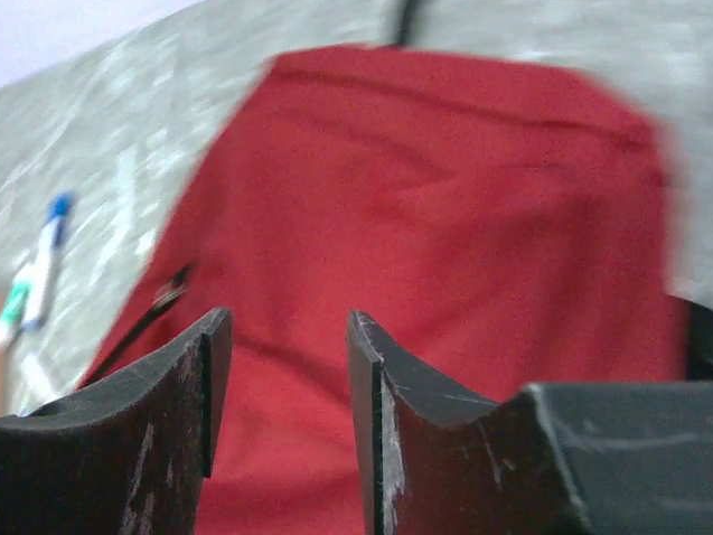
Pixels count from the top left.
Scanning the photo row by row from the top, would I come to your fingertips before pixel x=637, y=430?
yes

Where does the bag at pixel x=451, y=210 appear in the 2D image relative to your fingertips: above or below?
above

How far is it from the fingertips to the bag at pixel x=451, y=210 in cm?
around 16.0 cm

